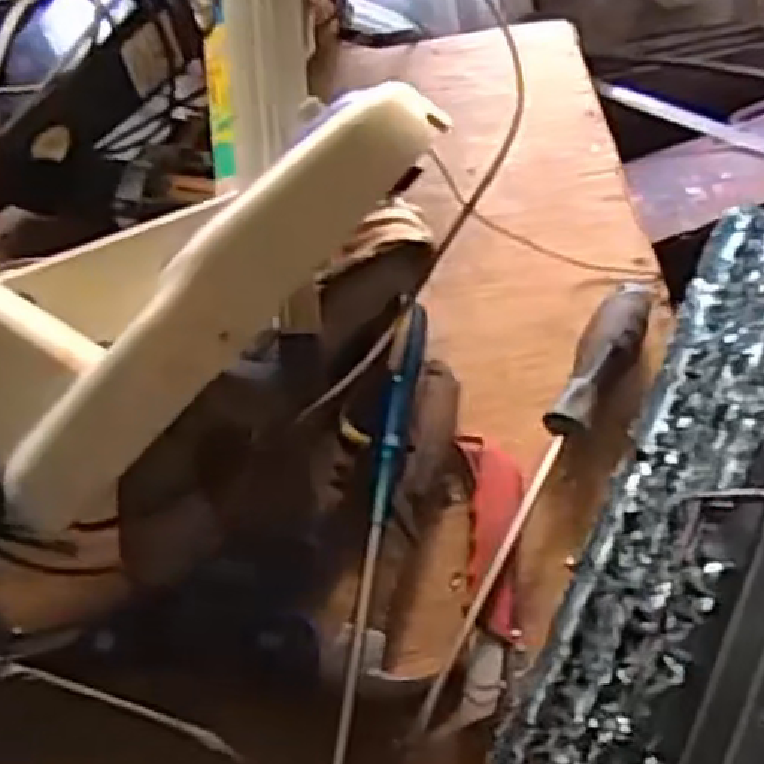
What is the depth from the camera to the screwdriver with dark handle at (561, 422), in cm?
62.9
